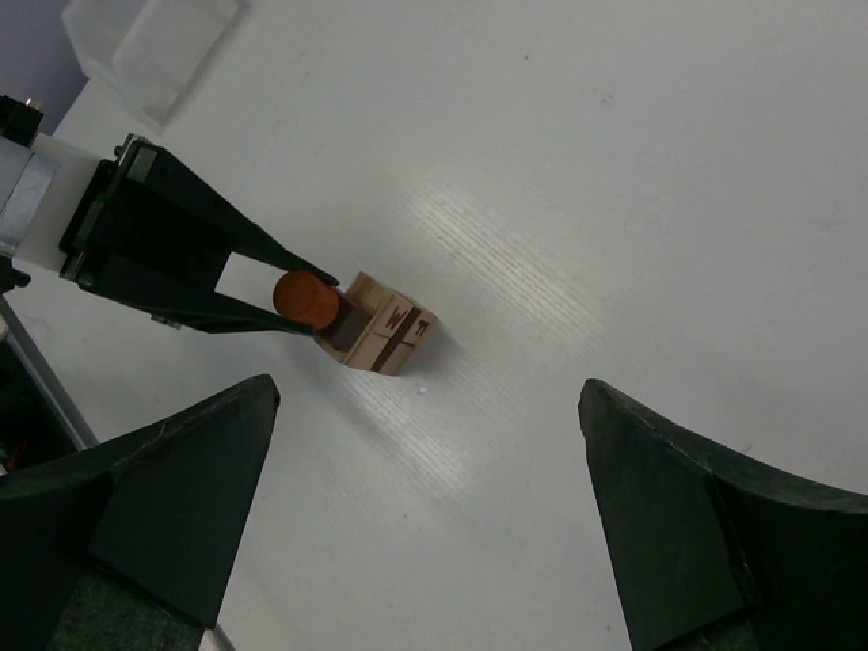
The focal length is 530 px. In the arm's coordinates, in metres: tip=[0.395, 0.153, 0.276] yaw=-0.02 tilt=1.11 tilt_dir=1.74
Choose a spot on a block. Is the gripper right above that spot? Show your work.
Block: at (399, 324)
Where the gripper would land: (567, 416)
Gap right in the image ~ -0.113 m
Gap up in the image ~ 0.066 m
Image right, in the arm's axes = (cos(yaw), sin(yaw)) = (cos(-0.02), sin(-0.02)) = (1.000, -0.020)
Image up, in the arm's axes = (-sin(yaw), cos(yaw)) = (0.020, 1.000)
Move = gap right * image right + gap up * image up = -0.113 * (1.000, -0.020) + 0.066 * (0.020, 1.000) = (-0.112, 0.068) m
Goal = tip + move = (0.395, 0.153) + (-0.112, 0.068) = (0.283, 0.221) m
Length of the move = sqrt((-0.112)**2 + 0.068**2) = 0.131 m
Lined up (within 0.02 m)? 0.131 >= 0.02, so no
